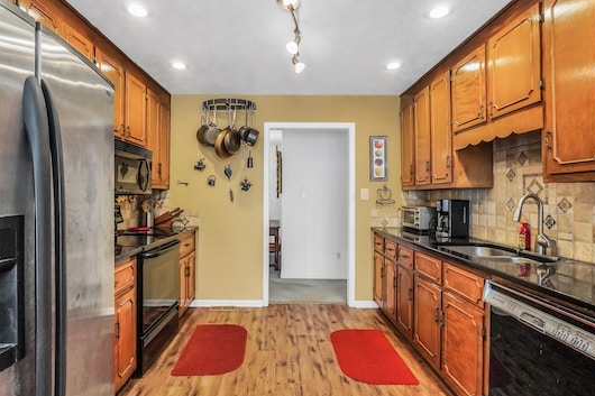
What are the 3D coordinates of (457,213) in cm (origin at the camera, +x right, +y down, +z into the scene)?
(138, 14, 301)

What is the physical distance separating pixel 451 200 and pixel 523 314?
5.31ft

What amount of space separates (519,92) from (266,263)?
2860 mm

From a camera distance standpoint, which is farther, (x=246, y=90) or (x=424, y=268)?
(x=246, y=90)

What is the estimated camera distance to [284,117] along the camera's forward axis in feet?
12.8

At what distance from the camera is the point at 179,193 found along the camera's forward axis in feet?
12.7

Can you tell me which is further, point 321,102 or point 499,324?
point 321,102

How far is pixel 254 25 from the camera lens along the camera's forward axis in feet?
7.68

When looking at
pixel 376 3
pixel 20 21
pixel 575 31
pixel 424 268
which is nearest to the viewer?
pixel 20 21

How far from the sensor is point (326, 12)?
2198 millimetres

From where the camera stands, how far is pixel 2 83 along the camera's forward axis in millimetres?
580

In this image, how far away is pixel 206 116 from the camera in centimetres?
388

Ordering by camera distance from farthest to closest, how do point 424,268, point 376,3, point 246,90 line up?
point 246,90 → point 424,268 → point 376,3

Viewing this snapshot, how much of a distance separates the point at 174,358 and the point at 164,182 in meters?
1.86

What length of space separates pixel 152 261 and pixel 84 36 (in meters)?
1.60

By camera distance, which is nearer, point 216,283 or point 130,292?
point 130,292

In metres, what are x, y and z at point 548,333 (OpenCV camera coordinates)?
(0.98, 0.53, 1.36)

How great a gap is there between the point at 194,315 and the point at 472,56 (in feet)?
11.2

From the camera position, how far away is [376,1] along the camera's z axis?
2.09 m

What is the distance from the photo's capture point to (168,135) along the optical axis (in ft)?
12.6

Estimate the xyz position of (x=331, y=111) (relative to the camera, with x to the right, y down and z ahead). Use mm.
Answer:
(385, -986, 3937)

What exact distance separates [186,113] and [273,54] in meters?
1.53

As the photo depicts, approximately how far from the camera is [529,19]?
1957 millimetres
